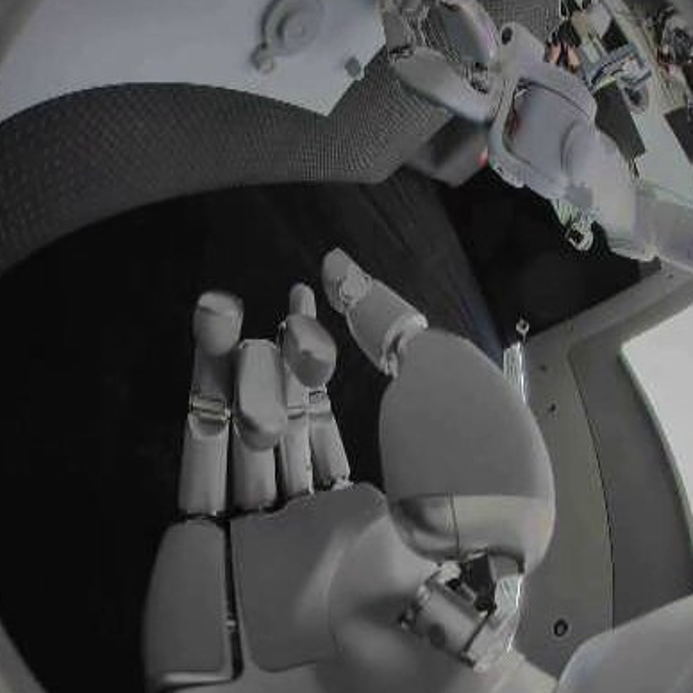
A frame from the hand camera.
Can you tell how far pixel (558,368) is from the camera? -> 2.38 m
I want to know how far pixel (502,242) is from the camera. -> 2.55 m
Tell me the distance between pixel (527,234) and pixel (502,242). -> 0.35 m
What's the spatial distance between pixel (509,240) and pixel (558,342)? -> 1.32 m
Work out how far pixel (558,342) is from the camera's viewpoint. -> 2.54 m
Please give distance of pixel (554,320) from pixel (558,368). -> 0.64 m
